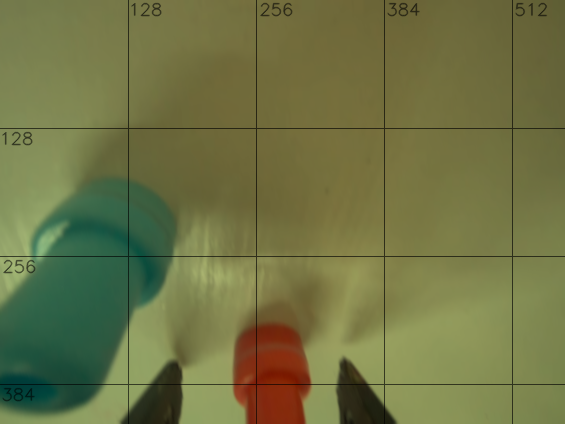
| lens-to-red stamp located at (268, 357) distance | 8 centimeters |
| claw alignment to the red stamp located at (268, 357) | right: 0 centimeters; up: 2 centimeters |
